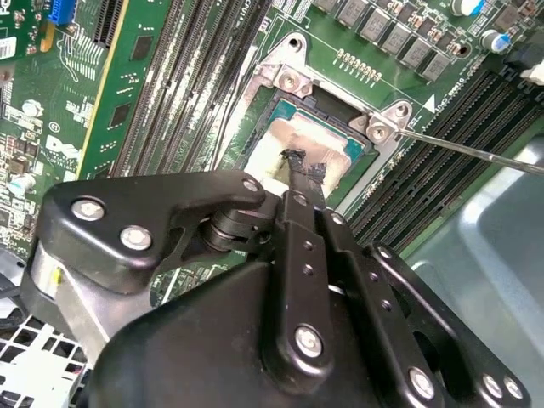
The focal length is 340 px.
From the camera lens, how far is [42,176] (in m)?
0.177

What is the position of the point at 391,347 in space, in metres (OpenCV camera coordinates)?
(0.025, 0.031, 0.071)

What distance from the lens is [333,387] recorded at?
64mm

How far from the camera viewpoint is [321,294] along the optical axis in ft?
0.249

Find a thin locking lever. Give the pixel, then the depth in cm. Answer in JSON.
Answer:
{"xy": [476, 152], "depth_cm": 10.8}

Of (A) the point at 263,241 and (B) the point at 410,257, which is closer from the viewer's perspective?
(A) the point at 263,241

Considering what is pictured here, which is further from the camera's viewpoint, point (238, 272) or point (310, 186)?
point (310, 186)

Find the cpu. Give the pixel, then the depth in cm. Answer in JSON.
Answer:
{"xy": [293, 137], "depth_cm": 15.2}

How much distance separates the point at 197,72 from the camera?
0.143 metres

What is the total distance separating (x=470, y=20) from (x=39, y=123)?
0.194 m

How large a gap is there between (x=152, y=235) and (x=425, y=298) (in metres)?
0.083

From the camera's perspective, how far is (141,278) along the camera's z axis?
68 millimetres

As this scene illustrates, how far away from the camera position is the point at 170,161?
0.166 m

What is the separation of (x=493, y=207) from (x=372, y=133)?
7.5 cm

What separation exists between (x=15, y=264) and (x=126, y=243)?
0.714ft

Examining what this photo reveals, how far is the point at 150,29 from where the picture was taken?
0.123 m

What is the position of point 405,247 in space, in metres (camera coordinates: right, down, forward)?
(0.077, 0.026, 0.193)

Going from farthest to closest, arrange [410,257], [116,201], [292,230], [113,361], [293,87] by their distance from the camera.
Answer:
[410,257] → [293,87] → [292,230] → [116,201] → [113,361]

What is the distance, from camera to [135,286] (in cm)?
6.9
